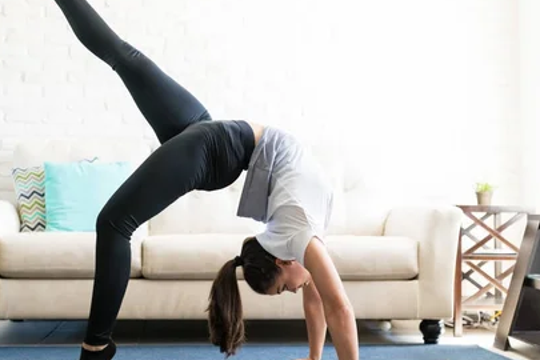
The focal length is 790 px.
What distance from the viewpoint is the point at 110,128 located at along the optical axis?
452 cm

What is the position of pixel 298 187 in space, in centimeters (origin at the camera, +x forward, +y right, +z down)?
(251, 9, 2)

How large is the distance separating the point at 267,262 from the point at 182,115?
0.57 metres

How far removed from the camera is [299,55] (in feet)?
15.3

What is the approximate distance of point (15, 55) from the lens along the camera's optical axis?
4.49m

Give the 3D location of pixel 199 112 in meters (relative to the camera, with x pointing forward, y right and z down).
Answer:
(2.73, -0.25, -0.23)

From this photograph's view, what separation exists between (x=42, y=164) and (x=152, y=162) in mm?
1904

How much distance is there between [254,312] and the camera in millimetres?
3528

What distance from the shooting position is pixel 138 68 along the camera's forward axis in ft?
8.54

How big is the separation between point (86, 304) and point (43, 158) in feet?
3.37

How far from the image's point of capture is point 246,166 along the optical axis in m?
2.61

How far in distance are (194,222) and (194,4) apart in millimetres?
1340

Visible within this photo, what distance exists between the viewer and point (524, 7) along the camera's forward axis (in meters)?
4.79

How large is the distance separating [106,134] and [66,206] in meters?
0.76

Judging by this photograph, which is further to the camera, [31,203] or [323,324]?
[31,203]

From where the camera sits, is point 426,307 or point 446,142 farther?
point 446,142

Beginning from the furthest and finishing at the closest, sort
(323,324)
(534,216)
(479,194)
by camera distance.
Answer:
(479,194) → (534,216) → (323,324)

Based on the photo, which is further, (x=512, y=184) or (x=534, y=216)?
(x=512, y=184)

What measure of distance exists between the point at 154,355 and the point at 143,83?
1.21 metres

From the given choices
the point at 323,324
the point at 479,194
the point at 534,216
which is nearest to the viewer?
the point at 323,324

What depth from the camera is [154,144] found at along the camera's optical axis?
4367mm

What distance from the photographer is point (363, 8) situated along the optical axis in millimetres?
4748

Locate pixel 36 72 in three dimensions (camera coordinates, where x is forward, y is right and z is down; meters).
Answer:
(4.50, -1.35, -0.62)
